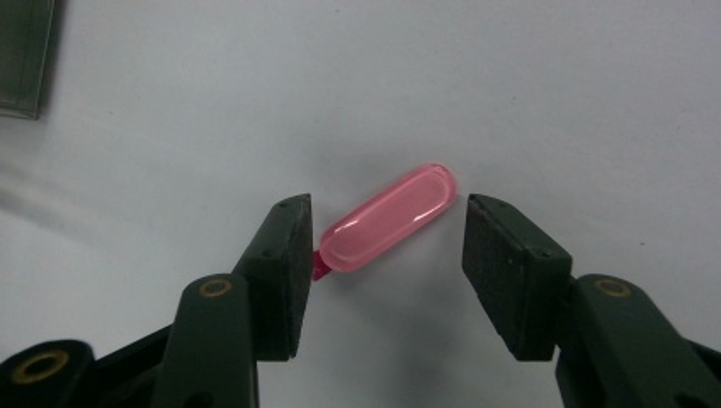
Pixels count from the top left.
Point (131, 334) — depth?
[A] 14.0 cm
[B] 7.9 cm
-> A
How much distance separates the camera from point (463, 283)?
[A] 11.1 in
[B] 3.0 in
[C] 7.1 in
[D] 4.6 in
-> D
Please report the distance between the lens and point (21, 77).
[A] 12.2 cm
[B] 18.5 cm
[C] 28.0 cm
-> A
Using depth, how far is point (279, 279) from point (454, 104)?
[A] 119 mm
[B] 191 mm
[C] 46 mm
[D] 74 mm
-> D
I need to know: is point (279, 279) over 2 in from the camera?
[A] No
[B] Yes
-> B
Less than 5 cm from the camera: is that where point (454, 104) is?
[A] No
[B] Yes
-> A
